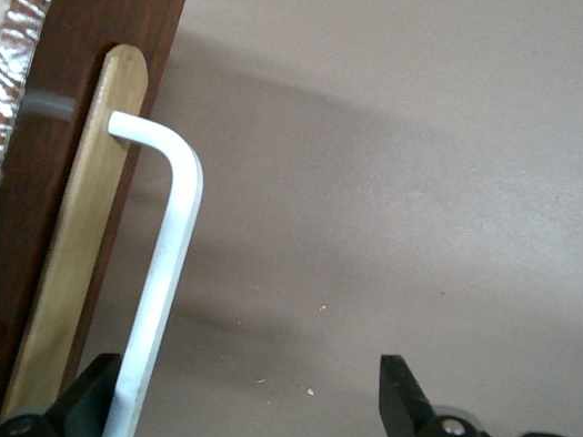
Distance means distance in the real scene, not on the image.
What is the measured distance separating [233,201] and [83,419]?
17.4cm

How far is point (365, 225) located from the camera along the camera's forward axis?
0.905ft

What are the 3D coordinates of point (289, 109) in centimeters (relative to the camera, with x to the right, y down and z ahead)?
(-0.2, -7.0, 27.7)

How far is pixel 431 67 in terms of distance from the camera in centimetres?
27.7

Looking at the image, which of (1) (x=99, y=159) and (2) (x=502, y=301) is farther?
(2) (x=502, y=301)

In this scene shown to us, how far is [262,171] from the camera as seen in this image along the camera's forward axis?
0.276 meters

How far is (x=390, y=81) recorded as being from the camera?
27.7 centimetres

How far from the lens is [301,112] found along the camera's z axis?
0.277 m

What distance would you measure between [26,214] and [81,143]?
0.088 ft

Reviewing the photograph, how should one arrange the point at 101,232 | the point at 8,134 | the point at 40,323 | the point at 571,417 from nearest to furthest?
1. the point at 8,134
2. the point at 40,323
3. the point at 101,232
4. the point at 571,417

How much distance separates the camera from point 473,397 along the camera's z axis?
0.274m

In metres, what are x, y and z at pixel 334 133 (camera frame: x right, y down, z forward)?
(0.028, -0.054, 0.277)

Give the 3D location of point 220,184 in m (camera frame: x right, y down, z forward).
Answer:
(-0.046, -0.022, 0.276)

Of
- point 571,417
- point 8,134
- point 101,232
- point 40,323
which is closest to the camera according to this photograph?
point 8,134

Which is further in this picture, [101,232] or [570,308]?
[570,308]

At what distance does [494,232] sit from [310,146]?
129 millimetres

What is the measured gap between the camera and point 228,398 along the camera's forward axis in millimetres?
275

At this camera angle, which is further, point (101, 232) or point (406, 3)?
point (406, 3)

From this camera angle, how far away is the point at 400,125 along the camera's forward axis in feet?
0.907

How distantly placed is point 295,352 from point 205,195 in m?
0.116

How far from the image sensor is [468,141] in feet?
0.906

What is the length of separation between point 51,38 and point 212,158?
179 mm

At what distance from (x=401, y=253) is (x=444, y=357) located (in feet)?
0.234
